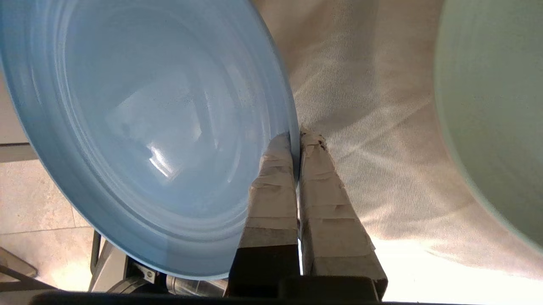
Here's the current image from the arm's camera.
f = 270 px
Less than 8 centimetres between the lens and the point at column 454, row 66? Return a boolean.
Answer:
false
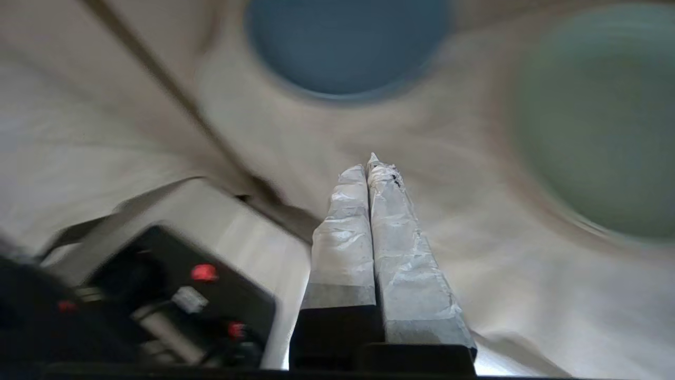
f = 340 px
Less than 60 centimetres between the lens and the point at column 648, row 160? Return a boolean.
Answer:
true
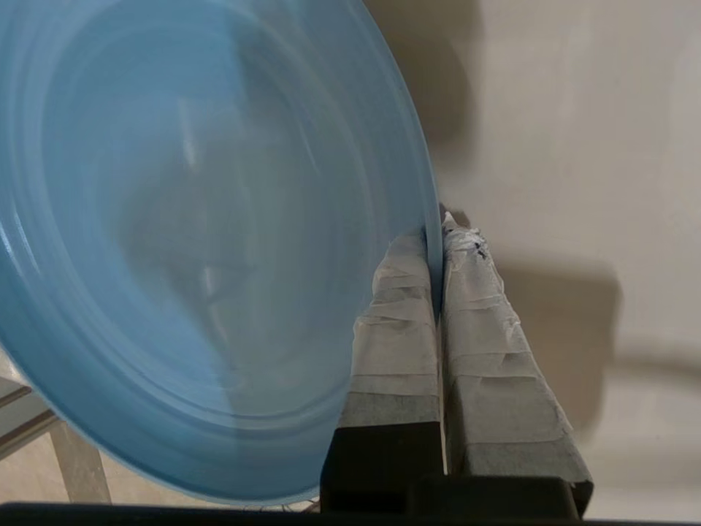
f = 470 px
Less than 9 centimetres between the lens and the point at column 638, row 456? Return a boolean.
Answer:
false
